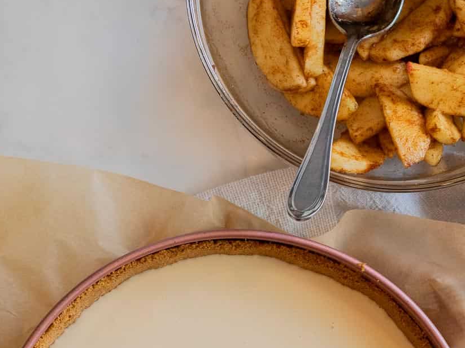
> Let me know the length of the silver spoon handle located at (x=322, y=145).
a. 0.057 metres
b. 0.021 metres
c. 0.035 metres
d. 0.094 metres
d
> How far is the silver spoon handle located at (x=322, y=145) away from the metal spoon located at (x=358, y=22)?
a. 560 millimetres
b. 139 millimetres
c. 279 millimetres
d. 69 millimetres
d
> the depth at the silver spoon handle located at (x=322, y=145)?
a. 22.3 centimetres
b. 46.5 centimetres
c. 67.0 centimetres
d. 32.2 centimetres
c
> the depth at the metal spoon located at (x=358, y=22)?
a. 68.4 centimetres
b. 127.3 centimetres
a
